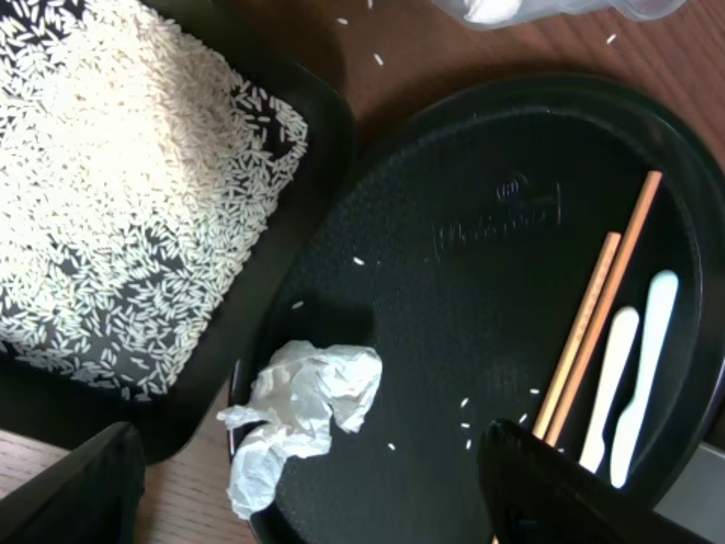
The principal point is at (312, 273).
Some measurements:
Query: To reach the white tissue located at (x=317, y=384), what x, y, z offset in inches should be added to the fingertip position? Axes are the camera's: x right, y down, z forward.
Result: [0.2, 0.8, 5.7]
